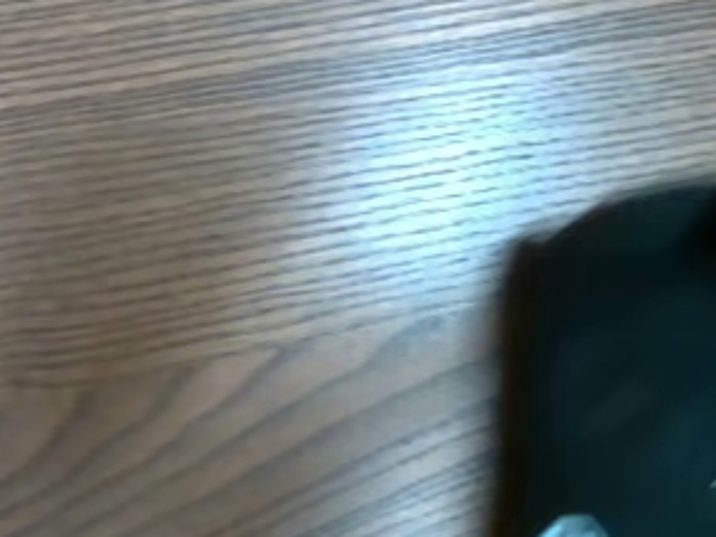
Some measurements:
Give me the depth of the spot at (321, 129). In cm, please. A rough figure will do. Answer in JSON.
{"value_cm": 28}
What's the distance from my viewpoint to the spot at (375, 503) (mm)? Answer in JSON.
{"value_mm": 283}
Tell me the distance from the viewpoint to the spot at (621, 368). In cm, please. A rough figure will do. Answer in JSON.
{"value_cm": 28}
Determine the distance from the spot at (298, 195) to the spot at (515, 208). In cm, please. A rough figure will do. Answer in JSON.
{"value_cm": 7}
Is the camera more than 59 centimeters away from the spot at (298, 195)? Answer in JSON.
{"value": false}
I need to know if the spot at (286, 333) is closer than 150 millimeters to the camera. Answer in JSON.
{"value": false}
